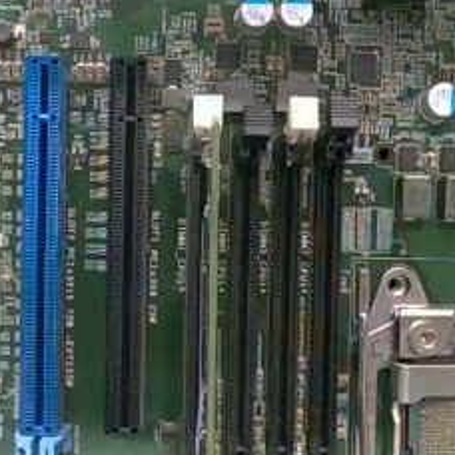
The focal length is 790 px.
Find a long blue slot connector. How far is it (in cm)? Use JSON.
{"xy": [42, 70], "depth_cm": 18.7}
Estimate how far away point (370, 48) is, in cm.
19.5
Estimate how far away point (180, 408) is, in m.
0.197
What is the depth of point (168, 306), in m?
0.196
